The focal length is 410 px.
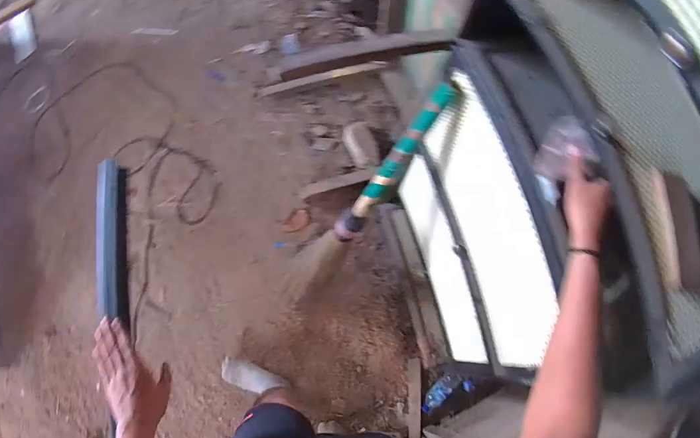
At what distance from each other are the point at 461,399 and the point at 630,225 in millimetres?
1181

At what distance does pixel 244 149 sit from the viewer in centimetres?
165.2

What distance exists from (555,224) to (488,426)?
731mm

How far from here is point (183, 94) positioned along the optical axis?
1703mm

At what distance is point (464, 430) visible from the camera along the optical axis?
1088mm

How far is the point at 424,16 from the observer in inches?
51.27

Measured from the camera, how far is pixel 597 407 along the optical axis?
0.371 meters

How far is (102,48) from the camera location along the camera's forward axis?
1.774m

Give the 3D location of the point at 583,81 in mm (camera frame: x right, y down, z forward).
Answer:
(290, -174, 417)

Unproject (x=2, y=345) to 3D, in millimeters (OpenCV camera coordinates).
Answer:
(-1408, 476, 1164)

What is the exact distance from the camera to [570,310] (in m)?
0.438

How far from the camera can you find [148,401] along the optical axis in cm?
51.5

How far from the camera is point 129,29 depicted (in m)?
1.811

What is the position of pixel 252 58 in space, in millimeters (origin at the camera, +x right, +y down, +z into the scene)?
(-410, -753, 1751)

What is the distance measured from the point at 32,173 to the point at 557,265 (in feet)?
6.584
